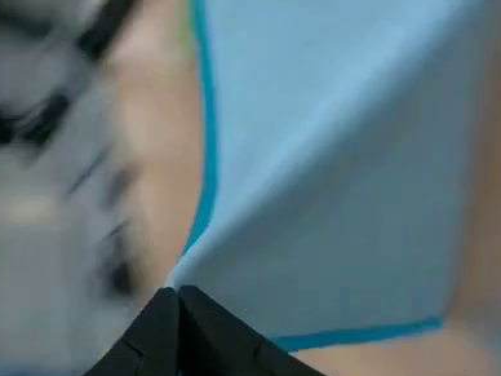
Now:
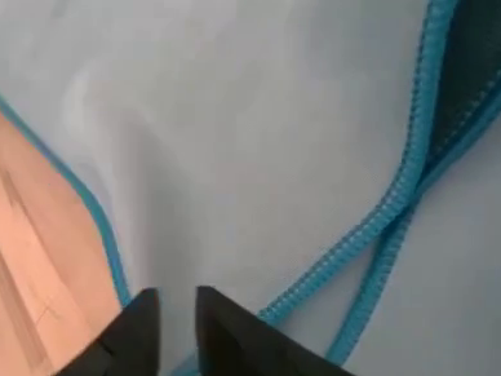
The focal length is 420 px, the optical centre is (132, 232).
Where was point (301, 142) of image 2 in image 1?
out of view
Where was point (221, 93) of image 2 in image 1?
out of view
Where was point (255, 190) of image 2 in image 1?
out of view
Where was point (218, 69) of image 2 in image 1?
out of view
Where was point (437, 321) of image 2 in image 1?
out of view
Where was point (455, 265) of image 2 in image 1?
out of view
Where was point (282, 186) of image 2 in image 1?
out of view
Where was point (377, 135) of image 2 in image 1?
out of view
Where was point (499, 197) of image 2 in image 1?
out of view
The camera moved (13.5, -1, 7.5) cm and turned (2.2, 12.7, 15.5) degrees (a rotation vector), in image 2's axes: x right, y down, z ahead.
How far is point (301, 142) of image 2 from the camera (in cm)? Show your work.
Same point in image 1: out of view, so can't triangulate
Estimated depth ≈ 14.3 cm
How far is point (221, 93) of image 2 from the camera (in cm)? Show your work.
Same point in image 1: out of view, so can't triangulate
Estimated depth ≈ 16.6 cm
